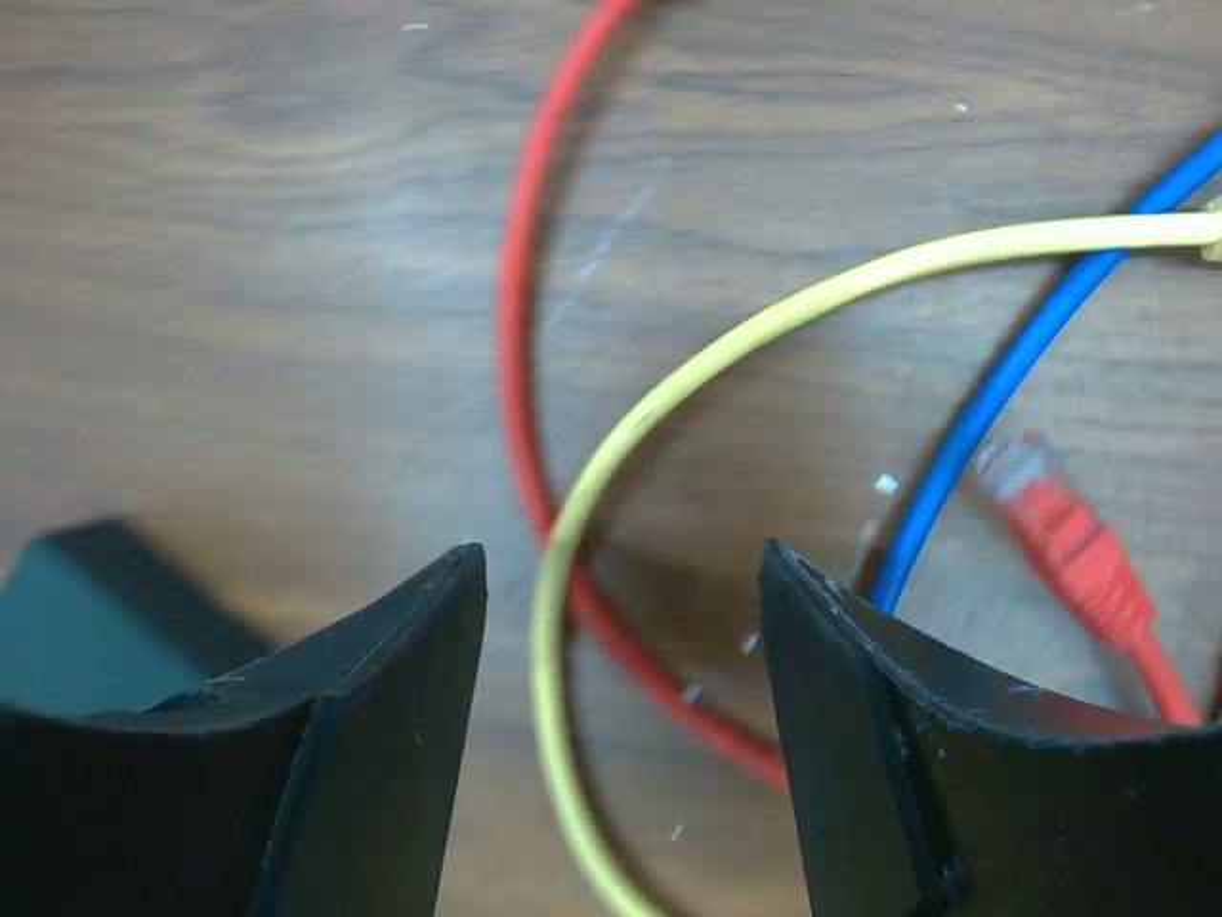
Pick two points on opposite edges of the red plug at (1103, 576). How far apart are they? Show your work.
True size ≈ 1.3 cm
Endpoints: (1066, 605), (1127, 559)
Size in the image = √((1127 − 1066)² + (605 − 559)²) = 76 px
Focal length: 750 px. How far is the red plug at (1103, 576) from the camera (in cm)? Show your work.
Distance from the camera = focal length × true size / size in the image = 750 × 1.3 / 76 = 12.8 cm
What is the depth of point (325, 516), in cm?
19.3
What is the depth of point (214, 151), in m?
0.185
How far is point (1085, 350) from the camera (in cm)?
15.4
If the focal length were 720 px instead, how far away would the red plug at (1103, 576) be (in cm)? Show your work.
Distance from the camera = focal length × true size / size in the image = 720 × 1.3 / 76 = 12.3 cm
